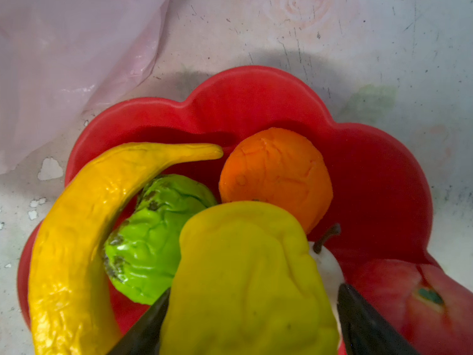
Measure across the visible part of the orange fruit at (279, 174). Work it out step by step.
Real size: about 6.3 cm
Endpoints: (229, 156), (333, 194)
Apparent size = sqrt((333 - 229)^2 + (194 - 156)^2) = 111 px
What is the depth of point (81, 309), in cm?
10.6
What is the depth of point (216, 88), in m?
0.122
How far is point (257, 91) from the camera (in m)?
0.125
